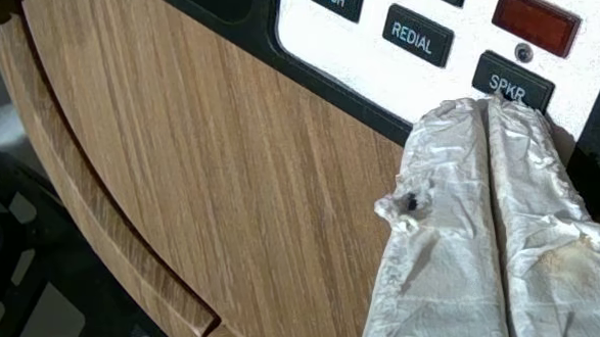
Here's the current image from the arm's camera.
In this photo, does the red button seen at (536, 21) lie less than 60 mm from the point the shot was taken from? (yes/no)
No.
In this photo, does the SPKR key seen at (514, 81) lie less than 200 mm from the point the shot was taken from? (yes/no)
Yes.
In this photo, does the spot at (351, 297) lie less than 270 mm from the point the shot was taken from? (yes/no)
Yes.
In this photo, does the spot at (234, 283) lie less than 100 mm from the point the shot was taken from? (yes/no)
No.
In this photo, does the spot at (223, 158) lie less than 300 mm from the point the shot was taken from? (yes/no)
Yes.
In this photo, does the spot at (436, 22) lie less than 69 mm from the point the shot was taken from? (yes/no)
No.
